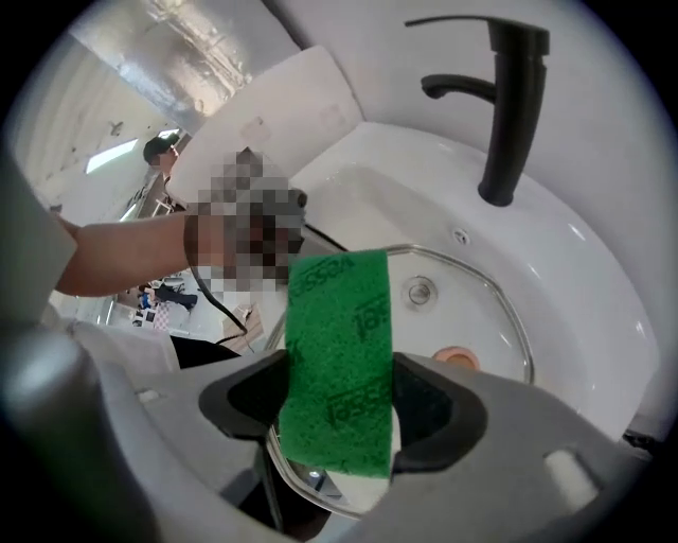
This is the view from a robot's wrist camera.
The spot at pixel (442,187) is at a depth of 7 in.
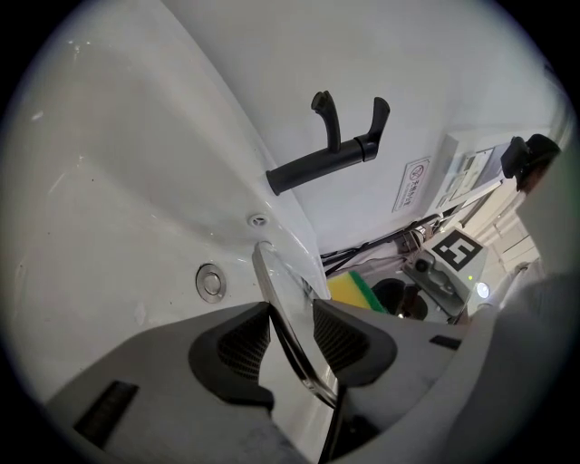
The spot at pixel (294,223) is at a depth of 11 in.
